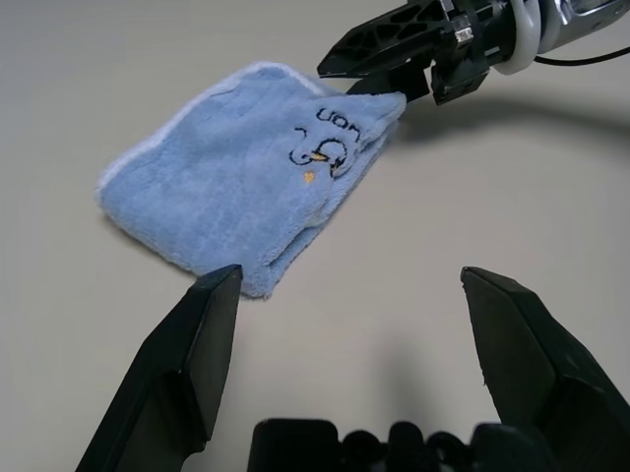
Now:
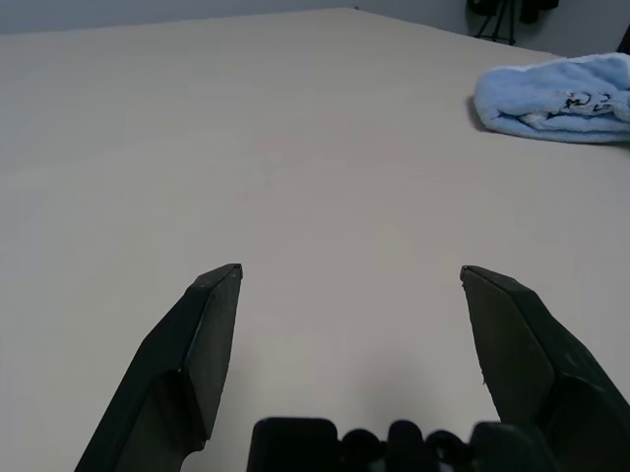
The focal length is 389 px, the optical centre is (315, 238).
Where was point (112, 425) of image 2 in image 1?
on the gripper
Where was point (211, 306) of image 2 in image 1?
on the gripper
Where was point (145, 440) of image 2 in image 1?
on the gripper
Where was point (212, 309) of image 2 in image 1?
on the gripper
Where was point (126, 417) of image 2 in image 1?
on the gripper
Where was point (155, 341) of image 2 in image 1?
on the gripper
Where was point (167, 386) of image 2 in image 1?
on the gripper
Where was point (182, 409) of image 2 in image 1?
on the gripper
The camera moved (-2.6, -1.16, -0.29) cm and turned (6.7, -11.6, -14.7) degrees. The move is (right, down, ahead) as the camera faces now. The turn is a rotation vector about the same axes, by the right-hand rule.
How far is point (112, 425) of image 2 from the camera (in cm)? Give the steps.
Same point in image 1: it moves with the camera, so can't triangulate
Depth by eye ≈ 6.2 cm
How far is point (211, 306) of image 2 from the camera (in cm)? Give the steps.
Same point in image 1: it moves with the camera, so can't triangulate
Depth by eye ≈ 9.1 cm
